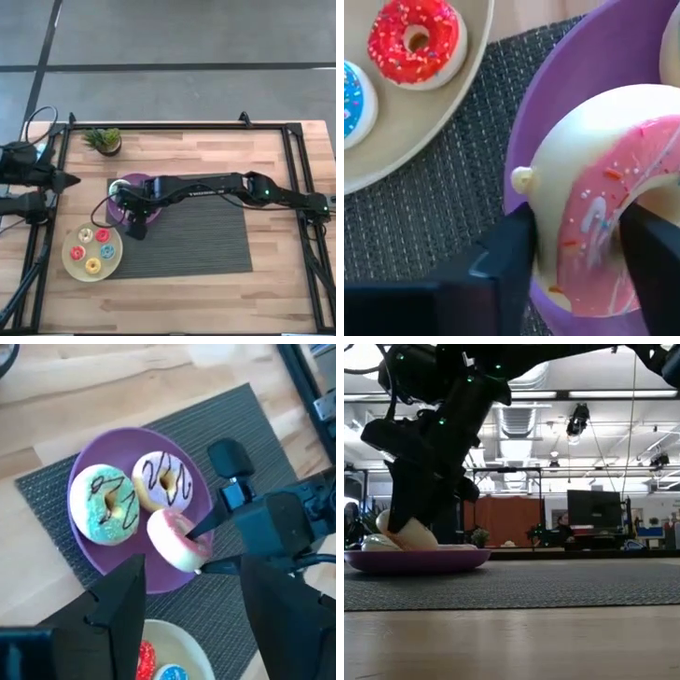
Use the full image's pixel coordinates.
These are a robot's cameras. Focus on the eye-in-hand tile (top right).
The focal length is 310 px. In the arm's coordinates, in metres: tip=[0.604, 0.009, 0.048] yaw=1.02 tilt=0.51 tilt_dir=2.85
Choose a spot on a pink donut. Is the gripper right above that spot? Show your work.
Pink donut: pixel (641, 191)
Spot straight below the gripper: (584, 219)
Gap right in the picture ≈ 0.018 m
Gap up in the picture ≈ 0.010 m
Picture right, in the arm's axes = (cos(yaw), sin(yaw)) = (cos(1.02), sin(1.02)) = (0.523, 0.852)
Picture up, in the arm's axes = (-sin(yaw), cos(yaw)) = (-0.852, 0.523)
Move = gap right × picture right + gap up × picture up = 0.018 × (0.523, 0.852) + 0.010 × (-0.852, 0.523) = (0.001, 0.021) m
New position = tip + move = (0.604, 0.009) + (0.001, 0.021) = (0.605, 0.030) m
Distance to move = √(0.001² + 0.021²) = 0.021 m
Lined up (within 0.02 m)? 0.021 ≥ 0.02, so no
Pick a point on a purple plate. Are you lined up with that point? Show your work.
Purple plate: pixel (579, 69)
Spot straight below the gripper: (584, 219)
Gap right in the picture ≈ -0.003 m
Gap up in the picture ≈ 0.072 m
Picture right, in the arm's axes = (cos(yaw), sin(yaw)) = (cos(1.02), sin(1.02)) = (0.523, 0.852)
Picture up, in the arm's axes = (-sin(yaw), cos(yaw)) = (-0.852, 0.523)
Move = gap right × picture right + gap up × picture up = -0.003 × (0.523, 0.852) + 0.072 × (-0.852, 0.523) = (-0.063, 0.035) m
New position = tip + move = (0.604, 0.009) + (-0.063, 0.035) = (0.541, 0.044) m
Distance to move = √((-0.063)² + 0.035²) = 0.072 m
Lined up (within 0.02 m)? 0.072 ≥ 0.02, so no
